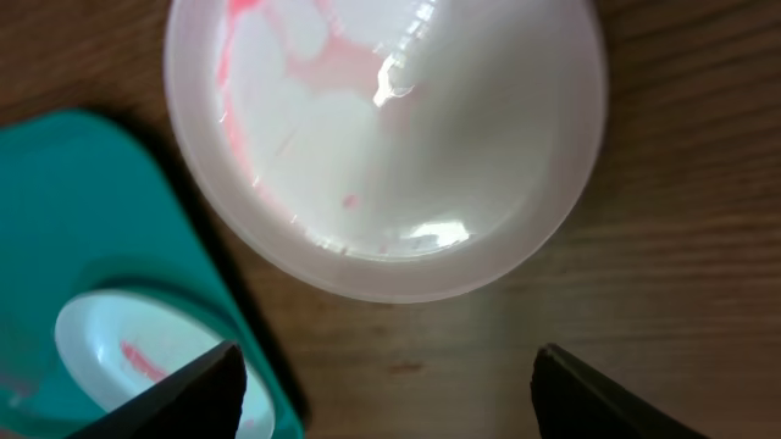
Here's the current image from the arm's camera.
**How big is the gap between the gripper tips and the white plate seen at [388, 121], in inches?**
4.8

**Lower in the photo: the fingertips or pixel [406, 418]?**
pixel [406, 418]

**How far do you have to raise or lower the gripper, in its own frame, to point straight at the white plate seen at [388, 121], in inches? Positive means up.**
1.4

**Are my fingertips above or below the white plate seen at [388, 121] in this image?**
below

